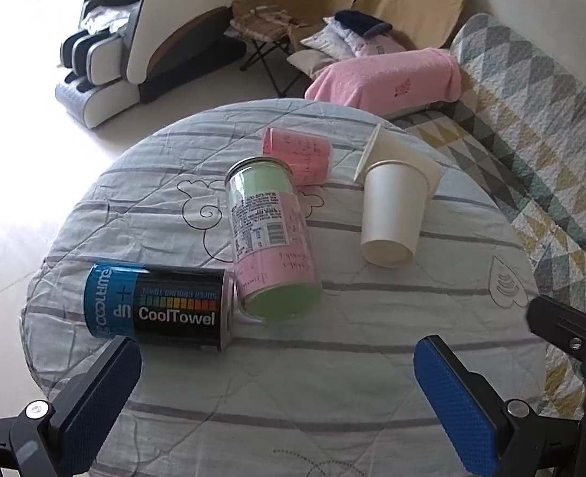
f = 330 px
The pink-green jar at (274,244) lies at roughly 0.248 m from the camera.
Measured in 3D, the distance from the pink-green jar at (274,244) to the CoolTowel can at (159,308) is 0.096 m.
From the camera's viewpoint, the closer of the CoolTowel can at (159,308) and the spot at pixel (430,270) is the CoolTowel can at (159,308).
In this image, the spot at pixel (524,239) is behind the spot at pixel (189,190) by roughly 0.492 m.
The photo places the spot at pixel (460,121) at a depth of 1.130 m.
